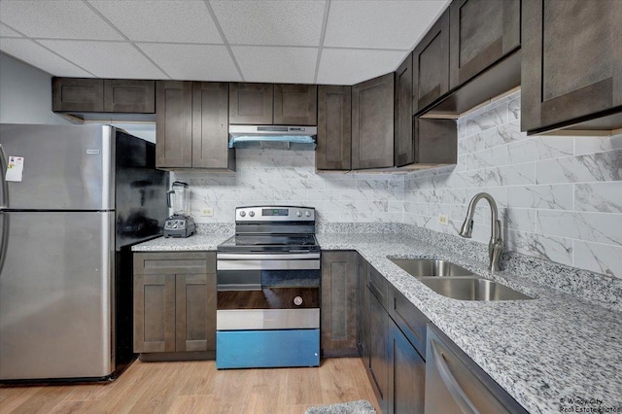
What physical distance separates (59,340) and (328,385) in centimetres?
183

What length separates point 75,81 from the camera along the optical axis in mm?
2346

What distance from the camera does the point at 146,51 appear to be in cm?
191

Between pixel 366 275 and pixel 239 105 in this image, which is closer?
pixel 366 275

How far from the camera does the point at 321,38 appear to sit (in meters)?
1.73

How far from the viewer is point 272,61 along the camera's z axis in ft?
6.65

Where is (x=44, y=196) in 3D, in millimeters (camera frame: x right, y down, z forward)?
(-1755, -67, 1852)

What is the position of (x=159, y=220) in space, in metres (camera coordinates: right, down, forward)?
(-1.38, 0.12, 2.57)

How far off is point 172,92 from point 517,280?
8.83 ft

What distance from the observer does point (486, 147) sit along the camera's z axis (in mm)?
1638

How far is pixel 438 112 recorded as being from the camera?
1814 millimetres

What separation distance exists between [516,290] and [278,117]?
200 cm

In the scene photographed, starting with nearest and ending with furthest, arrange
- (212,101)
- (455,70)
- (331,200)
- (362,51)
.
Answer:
(455,70)
(362,51)
(212,101)
(331,200)

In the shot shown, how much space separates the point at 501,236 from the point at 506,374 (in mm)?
952

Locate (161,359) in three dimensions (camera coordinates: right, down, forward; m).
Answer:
(-1.17, 1.19, 2.20)

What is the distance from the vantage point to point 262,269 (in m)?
2.09

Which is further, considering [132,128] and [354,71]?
[132,128]

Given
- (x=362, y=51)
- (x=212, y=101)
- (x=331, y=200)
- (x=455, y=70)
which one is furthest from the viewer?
(x=331, y=200)

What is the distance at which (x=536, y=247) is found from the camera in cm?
128

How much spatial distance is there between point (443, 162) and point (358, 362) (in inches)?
64.2

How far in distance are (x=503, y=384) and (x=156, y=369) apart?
2335mm

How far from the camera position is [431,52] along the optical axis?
162cm

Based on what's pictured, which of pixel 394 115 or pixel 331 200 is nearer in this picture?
pixel 394 115
